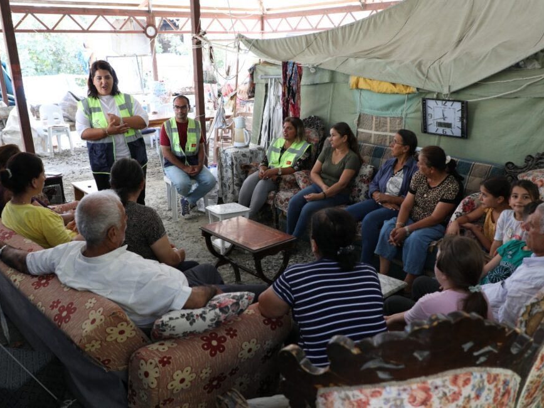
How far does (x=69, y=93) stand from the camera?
414 inches

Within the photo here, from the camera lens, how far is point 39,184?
249 centimetres

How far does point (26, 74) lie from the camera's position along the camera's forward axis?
14461mm

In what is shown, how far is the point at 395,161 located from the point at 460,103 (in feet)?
2.15

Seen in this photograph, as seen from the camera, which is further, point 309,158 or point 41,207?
point 309,158

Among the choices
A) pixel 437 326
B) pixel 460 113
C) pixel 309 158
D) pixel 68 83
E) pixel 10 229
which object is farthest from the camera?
pixel 68 83

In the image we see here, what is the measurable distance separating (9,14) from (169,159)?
7.95 feet

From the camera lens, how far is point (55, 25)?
8.48m

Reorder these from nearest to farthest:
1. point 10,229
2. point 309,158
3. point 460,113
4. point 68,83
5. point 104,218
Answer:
1. point 104,218
2. point 10,229
3. point 460,113
4. point 309,158
5. point 68,83

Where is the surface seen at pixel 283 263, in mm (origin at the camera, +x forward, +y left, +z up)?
(3339, -83, -432)

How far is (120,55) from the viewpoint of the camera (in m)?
11.0

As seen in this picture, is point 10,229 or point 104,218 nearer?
point 104,218

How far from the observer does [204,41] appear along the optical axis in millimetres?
5242

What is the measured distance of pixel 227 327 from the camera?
1.73m

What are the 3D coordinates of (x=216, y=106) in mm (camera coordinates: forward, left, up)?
(6751, 818, 1434)

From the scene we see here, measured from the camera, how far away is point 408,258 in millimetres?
3091

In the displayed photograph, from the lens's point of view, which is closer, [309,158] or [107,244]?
[107,244]

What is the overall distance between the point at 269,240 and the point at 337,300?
1.65m

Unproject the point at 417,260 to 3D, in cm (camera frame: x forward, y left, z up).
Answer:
(305, -98, -38)

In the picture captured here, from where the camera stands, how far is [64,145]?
891cm

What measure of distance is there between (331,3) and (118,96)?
6532mm

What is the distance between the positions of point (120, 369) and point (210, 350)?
32cm

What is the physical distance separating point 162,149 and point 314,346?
11.8 ft
